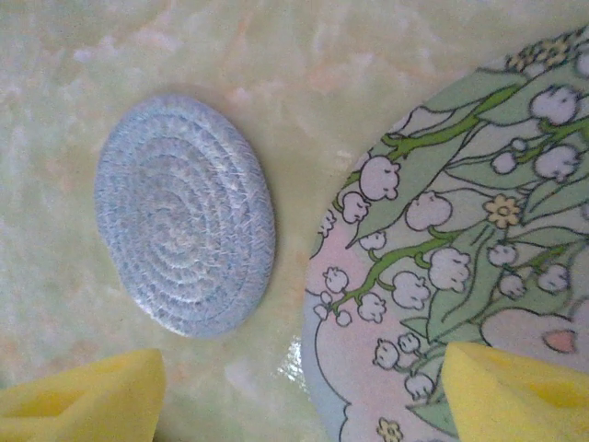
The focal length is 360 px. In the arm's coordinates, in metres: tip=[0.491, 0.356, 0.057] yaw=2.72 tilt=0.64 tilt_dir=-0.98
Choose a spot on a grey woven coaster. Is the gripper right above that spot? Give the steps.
Grey woven coaster: pixel (185, 215)
Spot straight below the gripper: (355, 319)
Gap right in the image ≈ -0.073 m
Gap up in the image ≈ 0.033 m
Image right, in the arm's axes = (cos(yaw), sin(yaw)) = (cos(2.72), sin(2.72)) = (-0.912, 0.409)
Image up, in the arm's axes = (-sin(yaw), cos(yaw)) = (-0.409, -0.912)
Move = gap right * image right + gap up * image up = -0.073 * (-0.912, 0.409) + 0.033 * (-0.409, -0.912) = (0.053, -0.060) m
New position = tip + move = (0.491, 0.356) + (0.053, -0.060) = (0.544, 0.296) m
Distance to move = sqrt(0.053^2 + (-0.060)^2) = 0.080 m
Lined up (within 0.02 m)? 0.080 >= 0.02, so no
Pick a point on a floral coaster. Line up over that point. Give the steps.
Floral coaster: pixel (453, 237)
Spot straight below the gripper: (355, 319)
Gap right in the image ≈ 0.030 m
Gap up in the image ≈ 0.030 m
Image right, in the arm's axes = (cos(yaw), sin(yaw)) = (cos(2.72), sin(2.72)) = (-0.912, 0.409)
Image up, in the arm's axes = (-sin(yaw), cos(yaw)) = (-0.409, -0.912)
Move = gap right * image right + gap up * image up = 0.030 * (-0.912, 0.409) + 0.030 * (-0.409, -0.912) = (-0.040, -0.015) m
New position = tip + move = (0.491, 0.356) + (-0.040, -0.015) = (0.451, 0.341) m
Distance to move = sqrt((-0.040)^2 + (-0.015)^2) = 0.043 m
Lined up already (within 0.02 m)? 0.043 >= 0.02, so no
